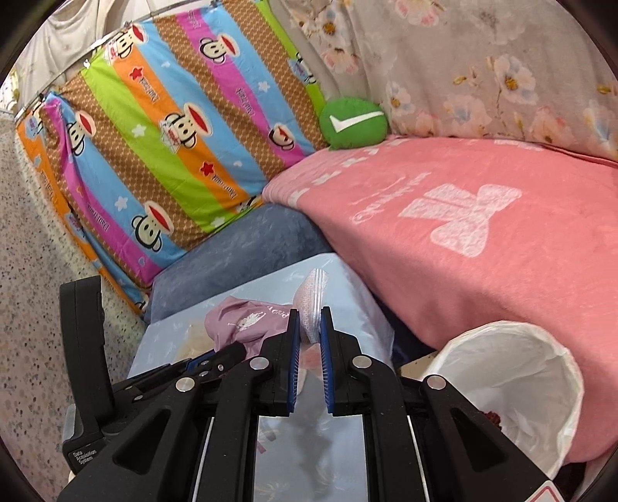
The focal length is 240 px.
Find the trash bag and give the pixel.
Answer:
[541,370]

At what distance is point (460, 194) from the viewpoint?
45.5 cm

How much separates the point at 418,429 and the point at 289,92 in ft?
4.197

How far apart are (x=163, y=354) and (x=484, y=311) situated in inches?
27.68

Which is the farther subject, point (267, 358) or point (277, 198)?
point (277, 198)

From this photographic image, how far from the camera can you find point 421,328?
462 millimetres

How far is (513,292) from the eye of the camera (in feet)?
0.790

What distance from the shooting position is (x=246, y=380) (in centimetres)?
6.7

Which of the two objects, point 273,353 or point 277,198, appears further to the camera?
point 277,198

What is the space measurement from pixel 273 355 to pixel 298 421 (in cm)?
26.1

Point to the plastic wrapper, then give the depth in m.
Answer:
(311, 297), 0.121 m

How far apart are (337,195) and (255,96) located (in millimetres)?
685

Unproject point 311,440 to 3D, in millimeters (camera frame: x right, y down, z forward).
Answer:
(0, 232, 244)

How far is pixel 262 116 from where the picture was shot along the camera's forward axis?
954 mm

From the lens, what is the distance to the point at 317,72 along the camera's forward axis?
38.36 inches

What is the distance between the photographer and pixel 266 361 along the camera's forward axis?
7.7cm

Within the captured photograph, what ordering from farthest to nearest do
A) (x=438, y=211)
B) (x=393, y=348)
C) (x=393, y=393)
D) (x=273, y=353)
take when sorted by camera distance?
(x=393, y=348), (x=438, y=211), (x=273, y=353), (x=393, y=393)

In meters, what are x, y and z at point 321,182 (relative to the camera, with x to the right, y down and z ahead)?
(0.038, -0.286, 0.858)

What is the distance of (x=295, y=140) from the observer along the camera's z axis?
1089 mm
